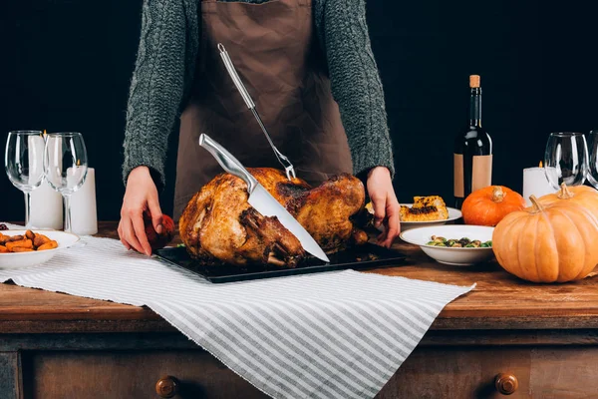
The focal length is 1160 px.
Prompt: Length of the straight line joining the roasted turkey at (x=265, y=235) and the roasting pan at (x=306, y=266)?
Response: about 0.09 m

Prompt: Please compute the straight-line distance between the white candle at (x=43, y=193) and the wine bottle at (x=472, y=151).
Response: about 0.91 m

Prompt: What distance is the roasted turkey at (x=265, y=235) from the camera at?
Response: about 1.89 m

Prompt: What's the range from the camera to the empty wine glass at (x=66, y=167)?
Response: about 2.17 m

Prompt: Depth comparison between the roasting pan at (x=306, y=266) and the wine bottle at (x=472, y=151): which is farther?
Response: the wine bottle

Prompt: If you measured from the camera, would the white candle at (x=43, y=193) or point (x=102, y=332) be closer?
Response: point (x=102, y=332)

